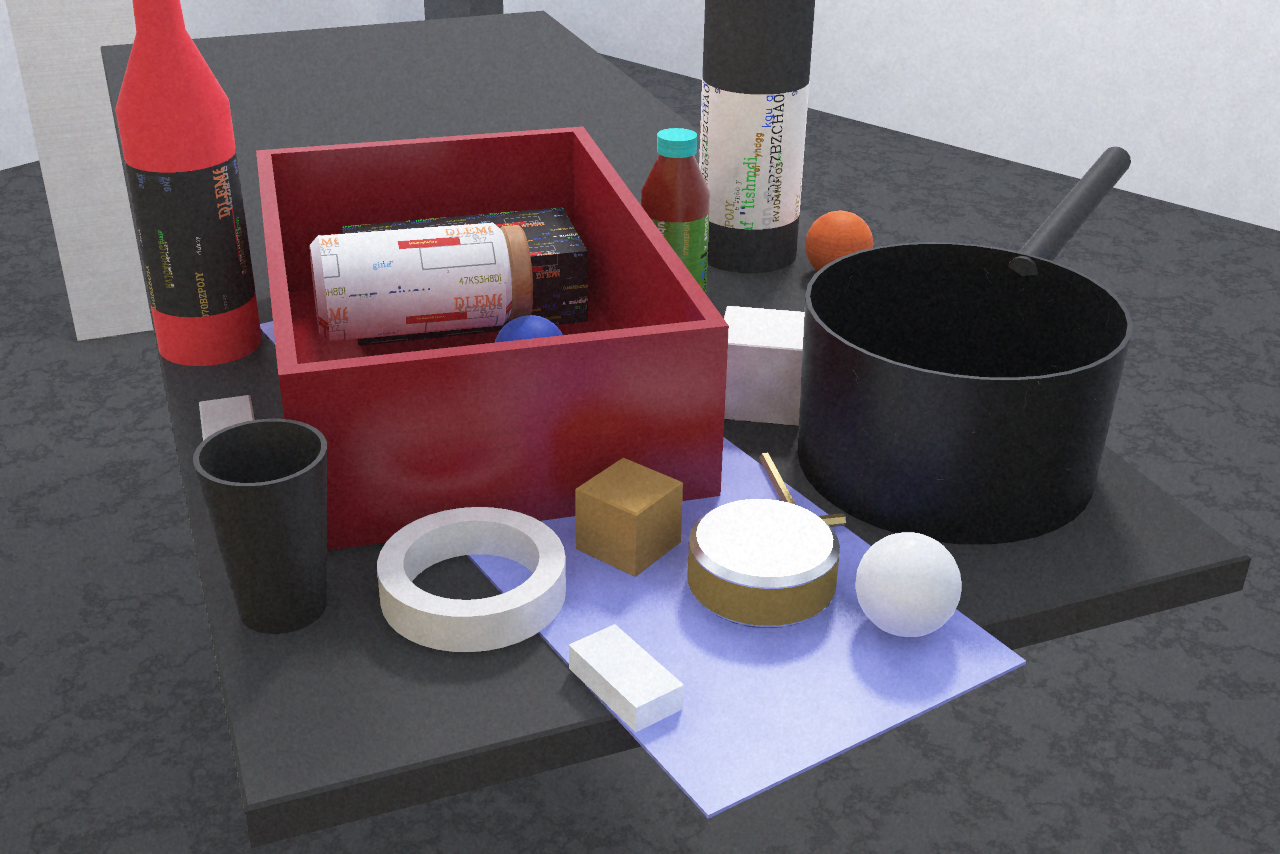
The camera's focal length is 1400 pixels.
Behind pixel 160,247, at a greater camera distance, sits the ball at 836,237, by 15.9cm.
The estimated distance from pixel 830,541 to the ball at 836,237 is 42.9cm.
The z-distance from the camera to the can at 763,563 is 76.6cm.
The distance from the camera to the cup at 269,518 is 72.1cm.
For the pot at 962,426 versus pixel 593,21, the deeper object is pixel 593,21.
